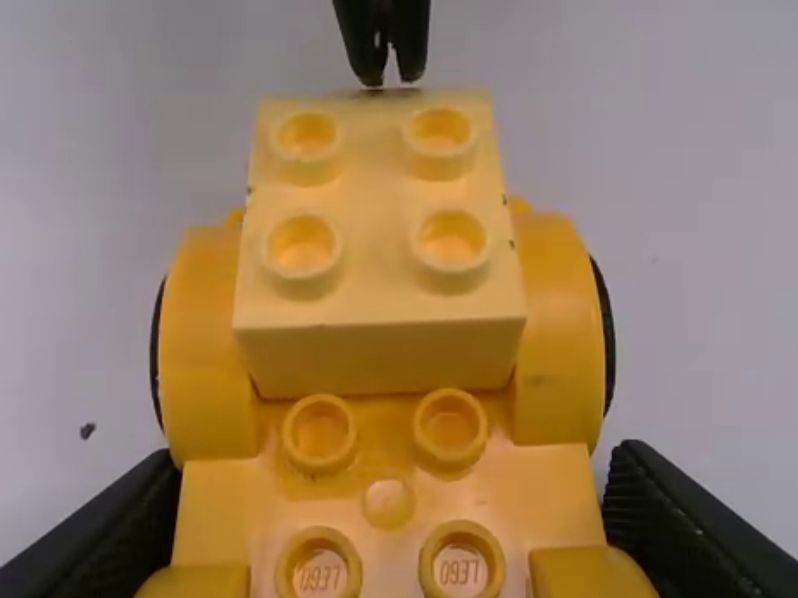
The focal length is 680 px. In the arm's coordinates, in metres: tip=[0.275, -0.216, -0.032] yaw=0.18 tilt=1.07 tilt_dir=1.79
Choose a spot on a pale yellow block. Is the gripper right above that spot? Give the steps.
Pale yellow block: pixel (380, 224)
Going straight down, the gripper lands at: (400, 483)
Gap right in the picture ~ 0.000 m
Gap up in the picture ~ 0.022 m
Picture right, in the arm's axes = (cos(yaw), sin(yaw)) = (cos(0.18), sin(0.18)) = (0.984, 0.179)
Picture up, in the arm's axes = (-sin(yaw), cos(yaw)) = (-0.179, 0.984)
Move = gap right * picture right + gap up * picture up = 0.000 * (0.984, 0.179) + 0.022 * (-0.179, 0.984) = (-0.004, 0.022) m
New position = tip + move = (0.275, -0.216) + (-0.004, 0.022) = (0.271, -0.194) m
Distance to move = sqrt((-0.004)**2 + 0.022**2) = 0.022 m
Lined up (within 0.02 m)? 0.022 >= 0.02, so no
